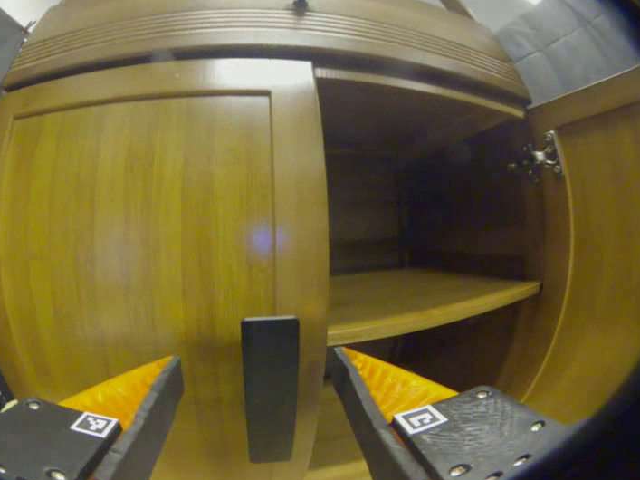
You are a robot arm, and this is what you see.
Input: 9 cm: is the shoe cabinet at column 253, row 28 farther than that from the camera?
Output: yes
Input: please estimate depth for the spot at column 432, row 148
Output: 45.7 cm
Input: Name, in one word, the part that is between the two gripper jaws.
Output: handle
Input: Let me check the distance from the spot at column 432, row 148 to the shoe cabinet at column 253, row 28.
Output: 37.8 cm
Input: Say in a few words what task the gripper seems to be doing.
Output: opening or closing a cabinet
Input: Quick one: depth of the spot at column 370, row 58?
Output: 20.1 cm
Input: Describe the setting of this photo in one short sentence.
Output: The gripper is right in front of a wooden cabinet indoors.
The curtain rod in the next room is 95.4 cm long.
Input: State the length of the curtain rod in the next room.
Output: The curtain rod is 95.4 cm long.
